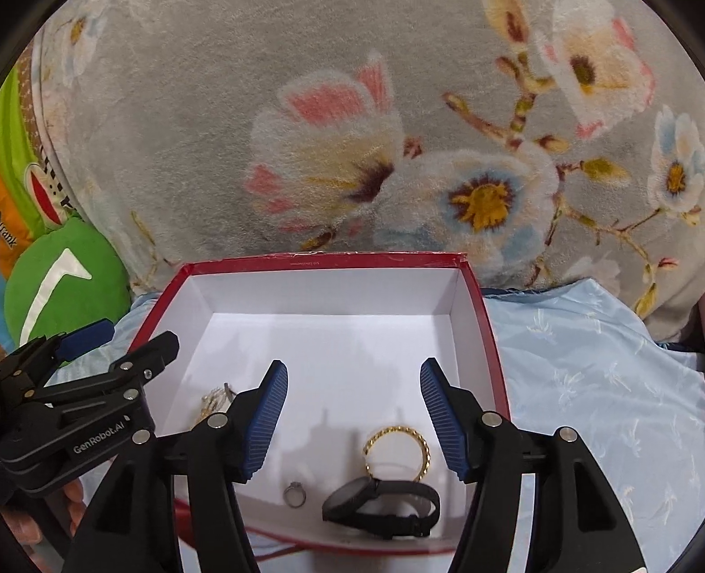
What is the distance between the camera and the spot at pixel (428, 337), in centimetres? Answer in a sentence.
The camera sees the spot at pixel (428, 337) at a depth of 29 centimetres.

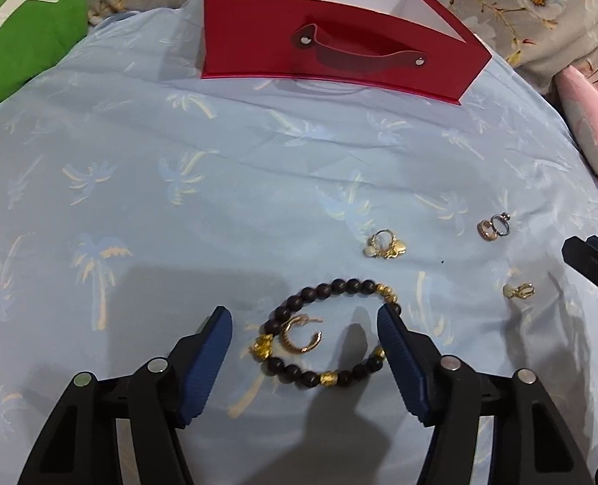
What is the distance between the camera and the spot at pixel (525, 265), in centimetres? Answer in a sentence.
The camera sees the spot at pixel (525, 265) at a depth of 17 centimetres.

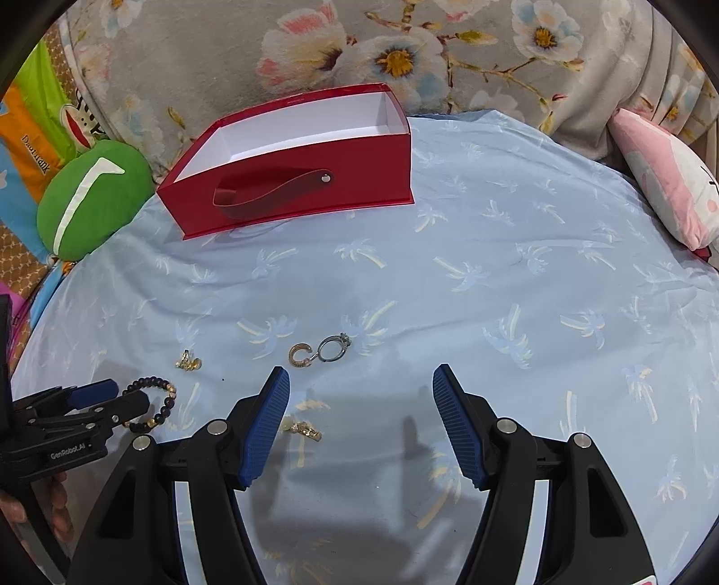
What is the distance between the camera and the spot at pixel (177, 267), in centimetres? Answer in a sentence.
The camera sees the spot at pixel (177, 267) at a depth of 29 centimetres.

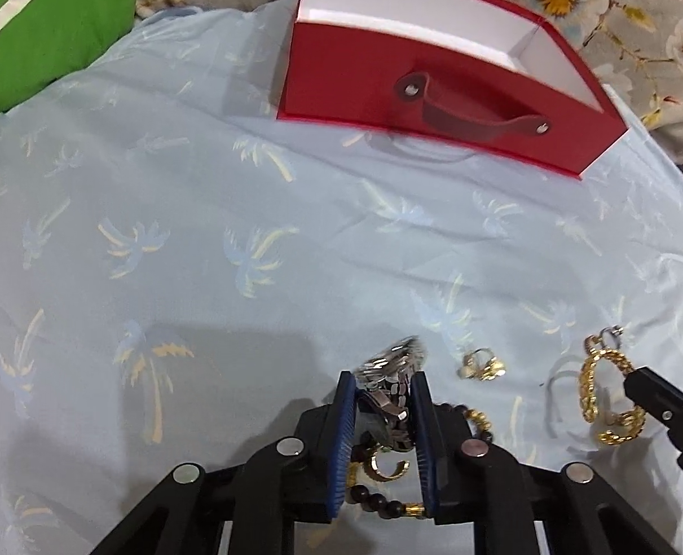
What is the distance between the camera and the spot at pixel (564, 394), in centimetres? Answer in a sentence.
The camera sees the spot at pixel (564, 394) at a depth of 16 centimetres.

